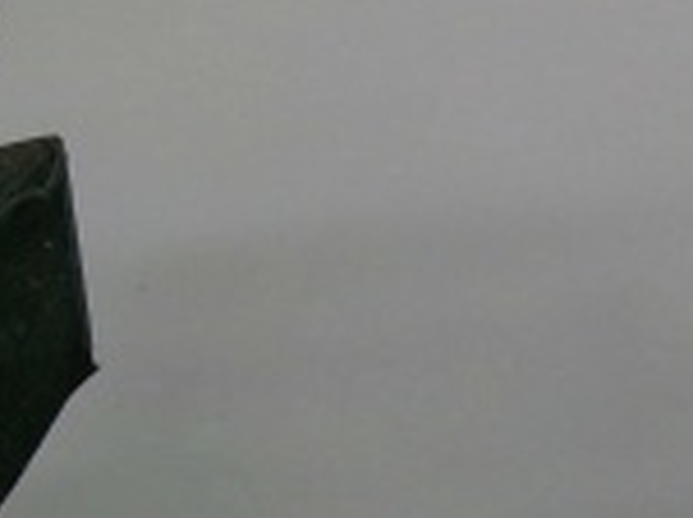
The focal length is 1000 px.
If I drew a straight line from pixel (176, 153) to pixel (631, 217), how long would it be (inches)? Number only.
3.6
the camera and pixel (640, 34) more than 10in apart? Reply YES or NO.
NO
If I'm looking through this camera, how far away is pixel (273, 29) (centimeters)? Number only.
22.8
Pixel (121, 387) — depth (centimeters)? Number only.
17.7
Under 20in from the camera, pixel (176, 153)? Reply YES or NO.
YES
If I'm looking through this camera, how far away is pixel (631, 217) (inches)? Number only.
7.2
